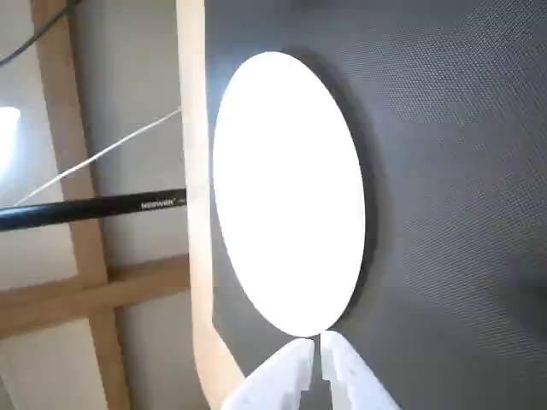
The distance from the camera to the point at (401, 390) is 14.5 centimetres.
